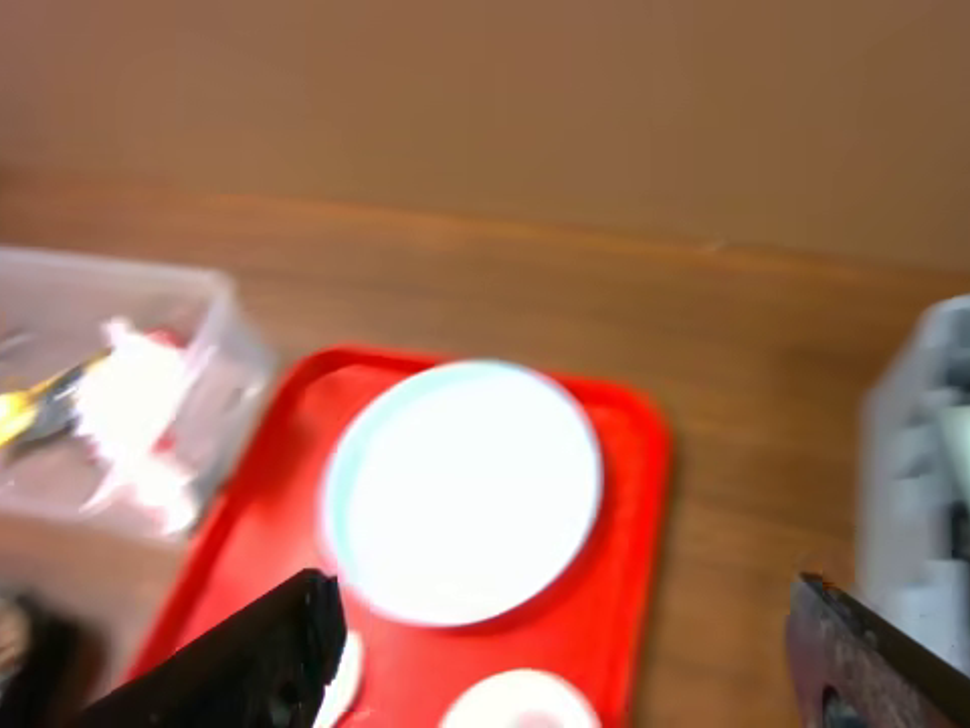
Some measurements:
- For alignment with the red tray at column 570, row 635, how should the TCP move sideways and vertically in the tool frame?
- 7 millimeters to the right, 244 millimeters down
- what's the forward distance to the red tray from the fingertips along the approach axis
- 221 millimeters
